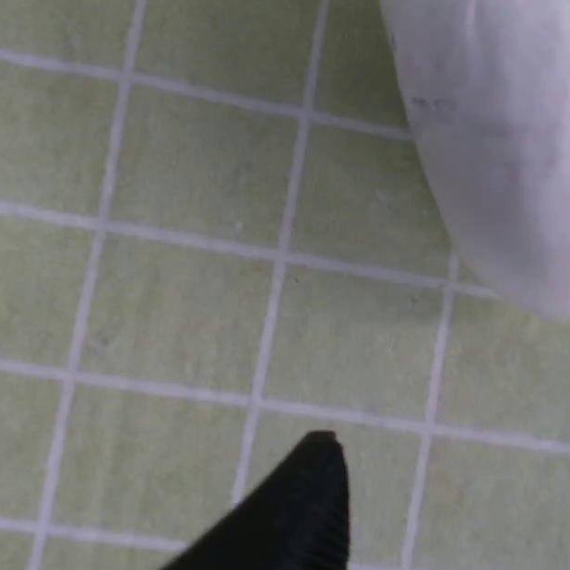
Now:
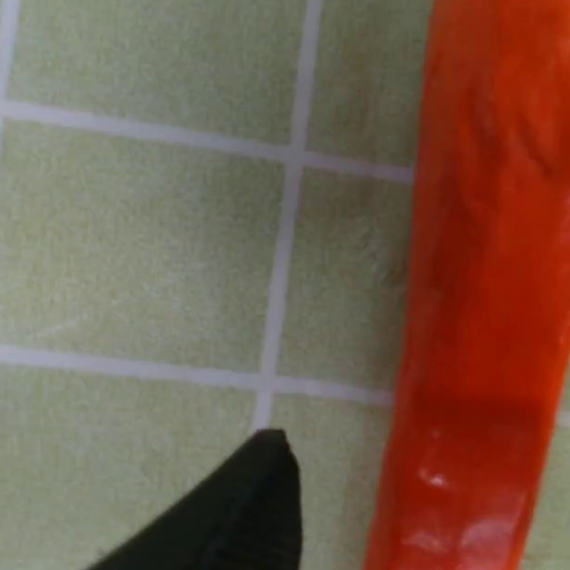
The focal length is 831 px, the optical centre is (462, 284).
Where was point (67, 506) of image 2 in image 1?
out of view
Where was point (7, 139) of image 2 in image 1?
out of view
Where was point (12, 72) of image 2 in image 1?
out of view
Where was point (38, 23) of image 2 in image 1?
out of view
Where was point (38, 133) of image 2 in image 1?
out of view
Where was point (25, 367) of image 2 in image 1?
out of view
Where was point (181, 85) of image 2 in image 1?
out of view
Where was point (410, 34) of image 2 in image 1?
out of view
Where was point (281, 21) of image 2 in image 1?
out of view
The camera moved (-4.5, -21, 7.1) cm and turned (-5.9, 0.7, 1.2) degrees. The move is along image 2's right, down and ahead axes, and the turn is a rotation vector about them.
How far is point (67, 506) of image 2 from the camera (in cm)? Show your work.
In image 1: out of view, so can't triangulate
Depth ~ 13.5 cm
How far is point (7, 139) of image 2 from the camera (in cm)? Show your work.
In image 1: out of view, so can't triangulate
Depth ~ 13.2 cm
